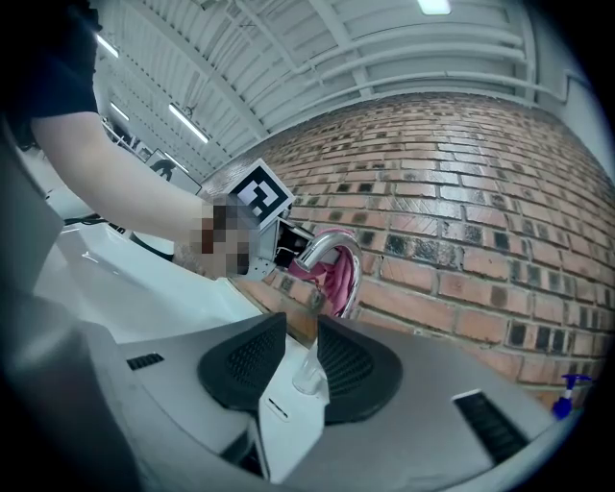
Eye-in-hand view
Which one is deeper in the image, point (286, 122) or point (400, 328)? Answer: point (286, 122)
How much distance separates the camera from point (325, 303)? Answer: about 32.2 cm
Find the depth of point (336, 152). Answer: about 61.5 cm
